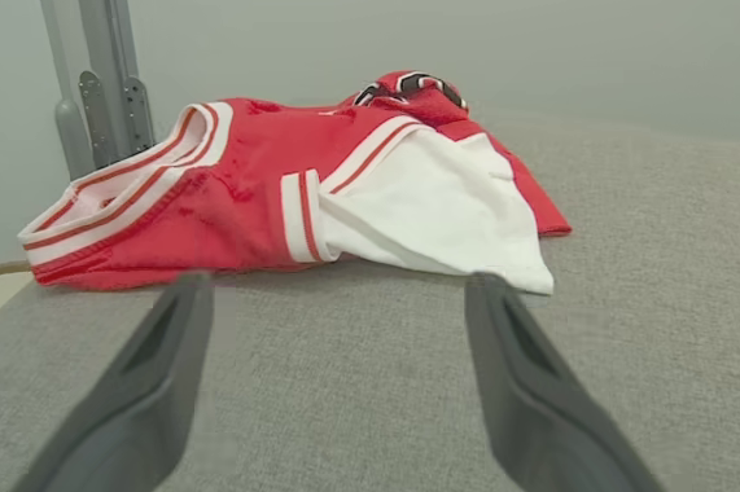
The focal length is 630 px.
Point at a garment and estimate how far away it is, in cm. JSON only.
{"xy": [281, 188], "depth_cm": 29.8}
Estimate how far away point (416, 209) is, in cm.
32.5
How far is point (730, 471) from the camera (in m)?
0.222
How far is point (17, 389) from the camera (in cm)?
27.1
